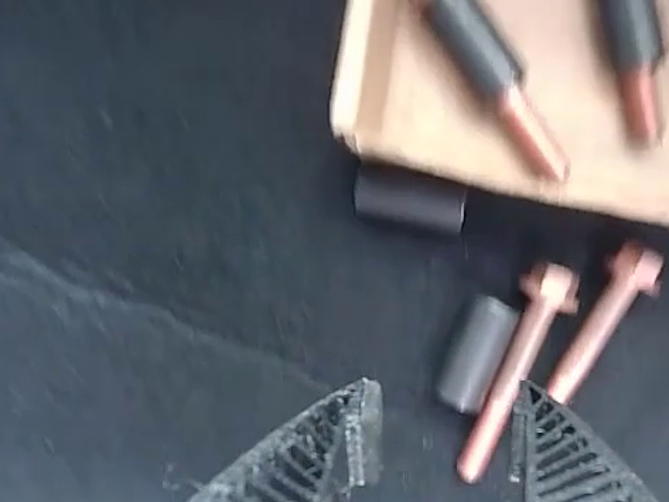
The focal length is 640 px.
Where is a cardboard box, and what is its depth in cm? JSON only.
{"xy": [403, 108], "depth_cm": 21.8}
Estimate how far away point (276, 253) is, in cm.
23.6
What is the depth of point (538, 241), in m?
0.23
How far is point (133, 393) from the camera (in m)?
0.24
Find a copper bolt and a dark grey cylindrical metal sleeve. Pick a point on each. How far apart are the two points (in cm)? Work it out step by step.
Copper bolt: at (550, 284), depth ≈ 21.4 cm
Dark grey cylindrical metal sleeve: at (478, 347), depth ≈ 21.9 cm
Difference in the image plane ≈ 3.1 cm
Depth difference = 21.9 - 21.4 = 0.5 cm
Total distance = sqrt(difference in the image plane^2 + depth difference^2) = sqrt(3.1^2 + 0.5^2) = 3.1 cm
